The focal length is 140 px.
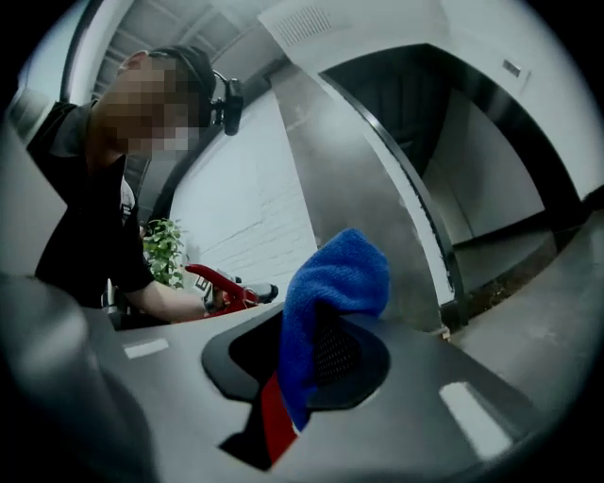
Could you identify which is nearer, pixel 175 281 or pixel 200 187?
pixel 175 281

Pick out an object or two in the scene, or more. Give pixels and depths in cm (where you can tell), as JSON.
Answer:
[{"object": "potted plant", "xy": [165, 249]}, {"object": "cloth", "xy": [341, 279], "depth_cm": 8.3}]

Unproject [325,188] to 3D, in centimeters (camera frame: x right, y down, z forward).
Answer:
(10.8, -21.6, 61.4)

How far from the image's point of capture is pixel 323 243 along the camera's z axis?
0.580 metres

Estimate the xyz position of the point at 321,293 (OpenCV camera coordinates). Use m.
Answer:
(0.012, 0.034, 0.080)

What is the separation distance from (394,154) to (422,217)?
1.298ft

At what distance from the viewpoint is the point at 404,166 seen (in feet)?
2.098

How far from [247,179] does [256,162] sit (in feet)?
0.606

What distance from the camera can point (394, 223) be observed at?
0.462 m

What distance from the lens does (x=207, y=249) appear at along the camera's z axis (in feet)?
4.698

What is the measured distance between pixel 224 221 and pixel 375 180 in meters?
1.366

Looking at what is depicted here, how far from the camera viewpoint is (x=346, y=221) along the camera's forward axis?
54.7 centimetres

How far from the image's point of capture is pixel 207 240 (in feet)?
4.801

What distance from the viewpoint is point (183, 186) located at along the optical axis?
2.335 meters

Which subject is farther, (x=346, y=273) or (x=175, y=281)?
(x=175, y=281)

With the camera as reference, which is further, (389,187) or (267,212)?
(267,212)

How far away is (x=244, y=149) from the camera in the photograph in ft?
4.612

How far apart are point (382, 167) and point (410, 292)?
1.609 feet
